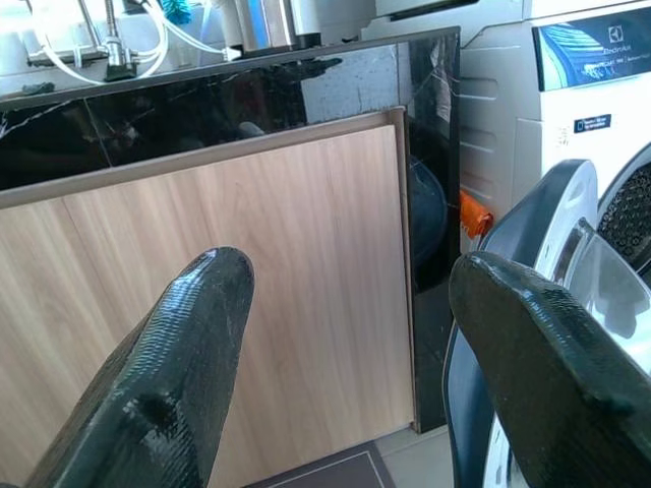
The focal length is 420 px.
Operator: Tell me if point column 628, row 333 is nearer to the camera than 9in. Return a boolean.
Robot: False
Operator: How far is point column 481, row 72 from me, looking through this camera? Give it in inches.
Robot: 23.8
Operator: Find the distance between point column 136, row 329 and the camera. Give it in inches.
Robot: 2.6
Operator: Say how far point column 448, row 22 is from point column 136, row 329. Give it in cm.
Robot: 71.8
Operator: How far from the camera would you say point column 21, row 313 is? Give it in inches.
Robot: 21.3
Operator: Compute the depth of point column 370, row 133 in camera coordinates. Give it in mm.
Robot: 604
